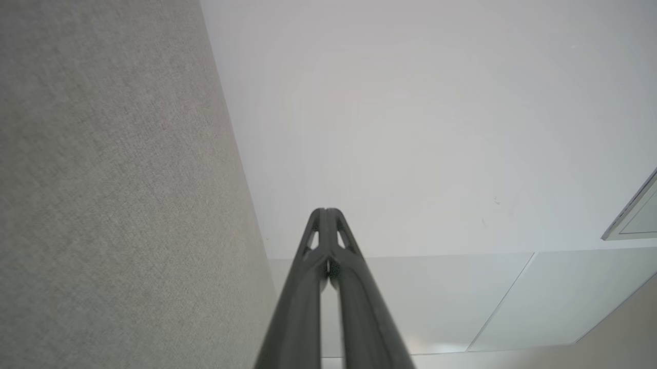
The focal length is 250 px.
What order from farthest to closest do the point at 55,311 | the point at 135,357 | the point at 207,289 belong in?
the point at 207,289, the point at 135,357, the point at 55,311

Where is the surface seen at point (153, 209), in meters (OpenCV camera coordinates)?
(-0.127, 0.025, 0.181)

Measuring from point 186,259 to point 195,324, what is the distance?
0.07 metres

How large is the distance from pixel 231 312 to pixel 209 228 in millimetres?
119

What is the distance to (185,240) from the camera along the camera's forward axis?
0.21m

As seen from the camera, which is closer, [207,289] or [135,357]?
[135,357]

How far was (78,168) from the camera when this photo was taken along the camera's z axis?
0.13 m

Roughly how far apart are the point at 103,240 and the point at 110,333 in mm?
59

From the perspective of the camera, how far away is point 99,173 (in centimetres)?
14.2

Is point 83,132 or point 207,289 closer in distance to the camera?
point 83,132

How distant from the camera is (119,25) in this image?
6.23 inches

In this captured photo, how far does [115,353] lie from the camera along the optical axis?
147mm

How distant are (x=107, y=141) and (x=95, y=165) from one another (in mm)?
17

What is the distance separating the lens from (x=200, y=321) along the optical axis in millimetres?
230

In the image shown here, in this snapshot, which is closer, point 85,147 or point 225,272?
point 85,147

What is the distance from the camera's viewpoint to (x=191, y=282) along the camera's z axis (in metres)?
0.22

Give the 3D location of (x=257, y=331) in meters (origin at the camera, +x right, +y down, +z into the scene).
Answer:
(-0.111, 0.255, 0.402)

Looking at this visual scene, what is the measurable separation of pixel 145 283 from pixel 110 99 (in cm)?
12.5

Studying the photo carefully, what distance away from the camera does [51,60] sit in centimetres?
11.6

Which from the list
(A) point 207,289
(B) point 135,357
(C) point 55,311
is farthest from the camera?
(A) point 207,289

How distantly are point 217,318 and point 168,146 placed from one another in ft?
0.61

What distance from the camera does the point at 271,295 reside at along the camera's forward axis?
503mm

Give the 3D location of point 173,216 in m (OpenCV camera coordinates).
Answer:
(-0.124, 0.033, 0.202)
